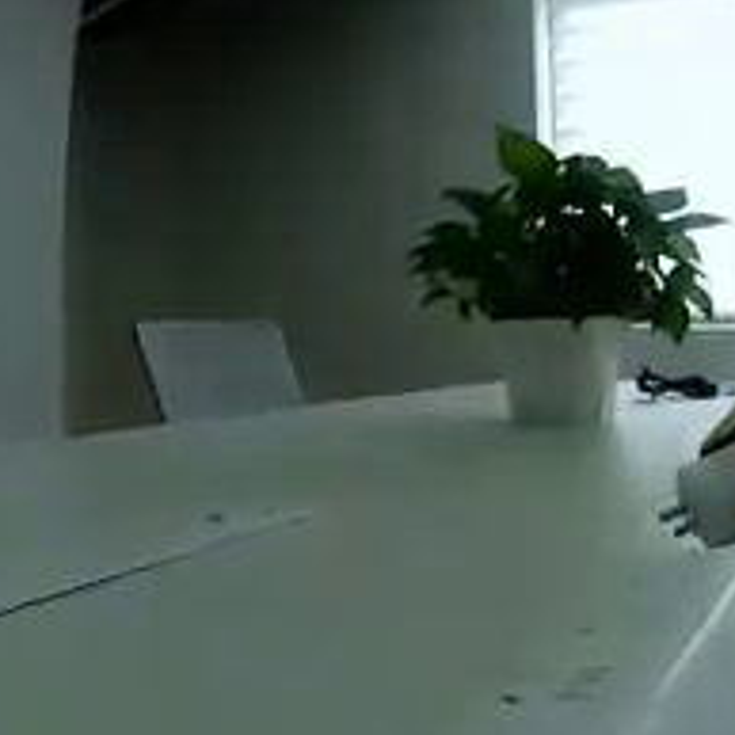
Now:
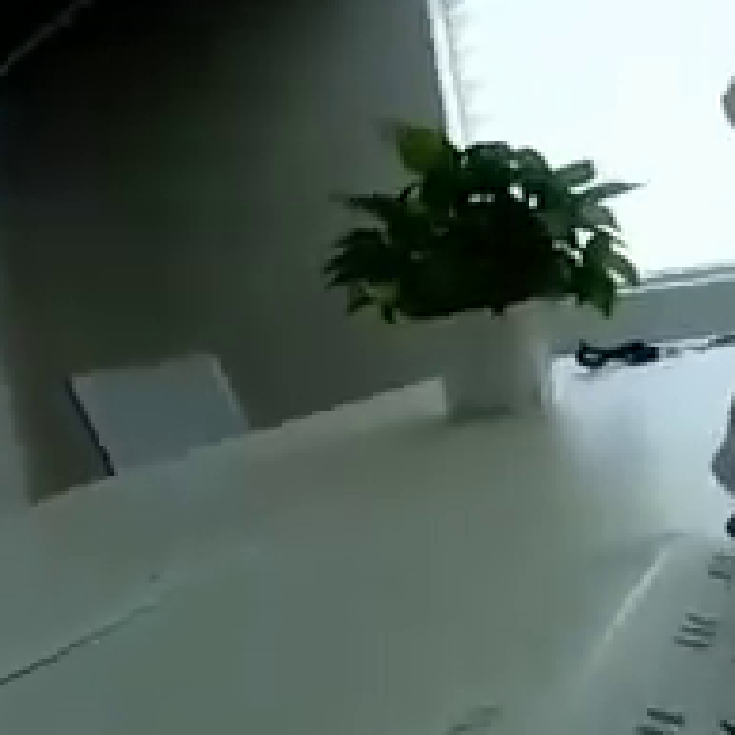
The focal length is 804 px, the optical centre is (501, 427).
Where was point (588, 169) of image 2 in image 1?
[680, 197]
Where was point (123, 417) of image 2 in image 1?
[181, 370]
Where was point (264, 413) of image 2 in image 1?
[322, 388]
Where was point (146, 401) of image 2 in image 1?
[206, 358]
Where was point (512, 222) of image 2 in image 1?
[600, 239]
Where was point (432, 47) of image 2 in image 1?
[533, 54]
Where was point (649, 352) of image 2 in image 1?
[708, 388]
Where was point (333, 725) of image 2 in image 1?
[396, 675]
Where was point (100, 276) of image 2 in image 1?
[174, 230]
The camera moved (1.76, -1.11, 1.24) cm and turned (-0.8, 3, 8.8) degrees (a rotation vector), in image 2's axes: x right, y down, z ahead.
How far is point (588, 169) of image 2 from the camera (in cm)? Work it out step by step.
In image 1: (680, 197)
Lens distortion: too large to triangulate
Depth ≈ 90.7 cm
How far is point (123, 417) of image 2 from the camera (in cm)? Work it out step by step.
In image 1: (181, 370)
Lens distortion: too large to triangulate
Depth ≈ 134.0 cm
